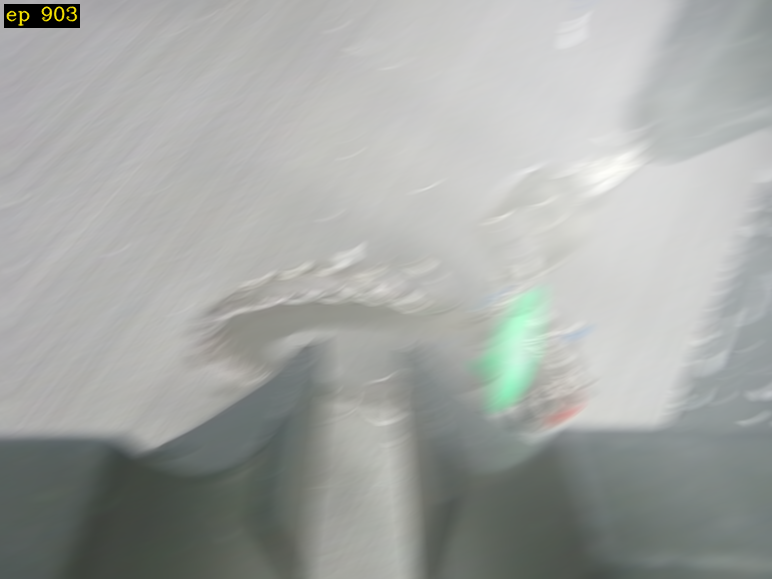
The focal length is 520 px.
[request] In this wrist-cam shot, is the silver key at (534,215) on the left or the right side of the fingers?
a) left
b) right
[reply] b) right
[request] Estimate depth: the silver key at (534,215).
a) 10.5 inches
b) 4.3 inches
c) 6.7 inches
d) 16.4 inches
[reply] b) 4.3 inches
